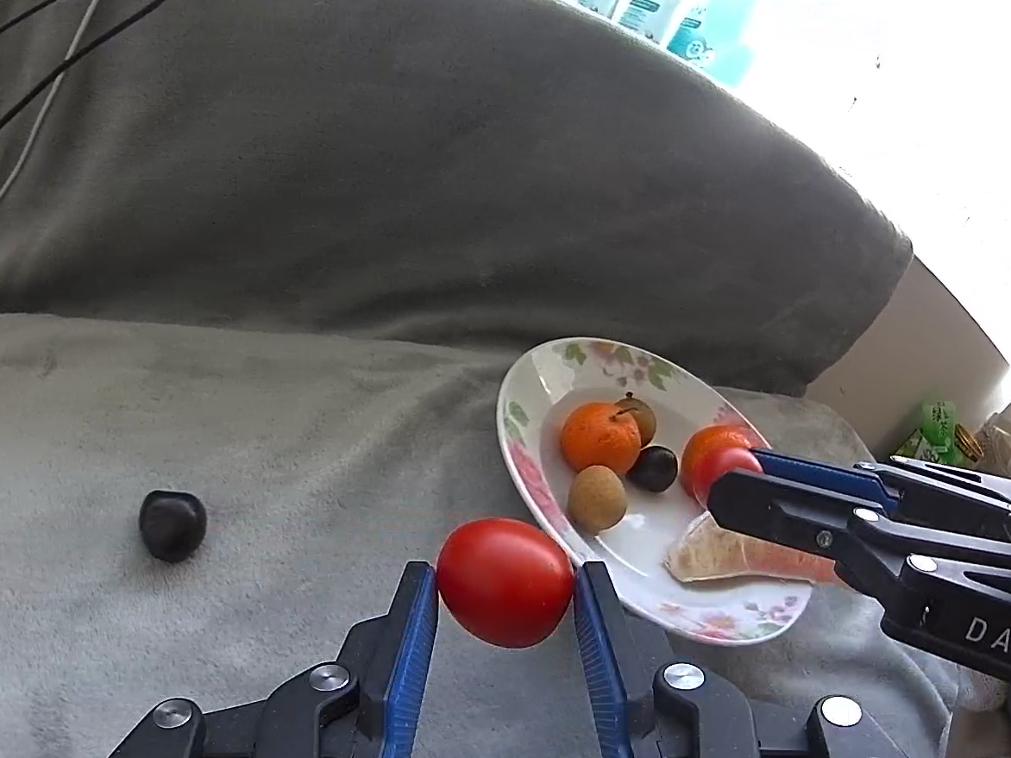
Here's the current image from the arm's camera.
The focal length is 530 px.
If the two objects were slid sideways until they lined up along the camera's line of sight, which would be blocked from view, the small brown fruit seen at <595, 491> or the red tomato seen at <505, 581>?
Answer:
the small brown fruit
If a second camera were placed far out along the first camera's view direction, facing back at it, which object would it see as closer, the small brown fruit seen at <595, 491> or the red tomato seen at <505, 581>?
Answer:
the small brown fruit
